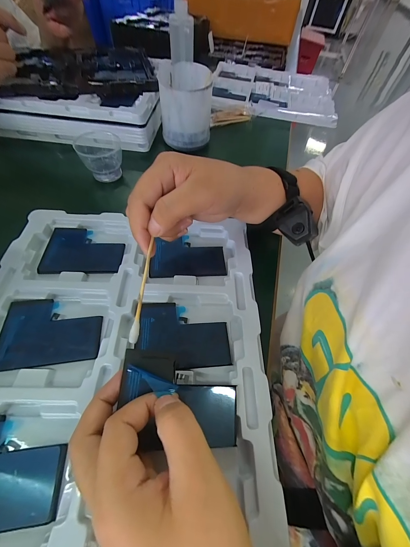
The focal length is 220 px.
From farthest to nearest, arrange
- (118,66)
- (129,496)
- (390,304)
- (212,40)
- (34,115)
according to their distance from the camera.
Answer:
(212,40) > (118,66) > (34,115) > (390,304) > (129,496)

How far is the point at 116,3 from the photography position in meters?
1.49

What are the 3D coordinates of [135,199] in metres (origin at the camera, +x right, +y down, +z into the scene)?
(-0.054, -0.058, 0.168)

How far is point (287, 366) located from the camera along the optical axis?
8.89 inches

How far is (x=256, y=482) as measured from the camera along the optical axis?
15.3cm

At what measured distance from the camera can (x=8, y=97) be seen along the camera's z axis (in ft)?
1.11

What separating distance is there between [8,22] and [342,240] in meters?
0.50

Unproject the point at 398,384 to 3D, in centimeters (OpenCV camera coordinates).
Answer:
(10.9, 6.3, 12.2)

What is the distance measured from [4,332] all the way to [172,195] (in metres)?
0.21

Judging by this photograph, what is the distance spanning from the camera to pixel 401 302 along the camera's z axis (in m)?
0.13

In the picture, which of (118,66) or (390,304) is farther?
(118,66)

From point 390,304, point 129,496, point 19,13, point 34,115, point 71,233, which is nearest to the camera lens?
point 129,496

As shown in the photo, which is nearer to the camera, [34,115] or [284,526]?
[284,526]

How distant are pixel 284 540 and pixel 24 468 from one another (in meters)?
0.18

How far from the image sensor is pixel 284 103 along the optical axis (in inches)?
21.56

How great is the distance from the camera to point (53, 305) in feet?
0.72

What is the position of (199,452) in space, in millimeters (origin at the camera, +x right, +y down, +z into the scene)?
(-3, 95, 114)

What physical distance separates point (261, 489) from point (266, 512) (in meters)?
0.01

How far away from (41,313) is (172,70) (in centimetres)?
40.6

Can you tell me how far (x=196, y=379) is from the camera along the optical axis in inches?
7.69

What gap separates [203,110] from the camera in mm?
355

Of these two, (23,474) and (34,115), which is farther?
(34,115)

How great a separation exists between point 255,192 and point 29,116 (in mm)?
405
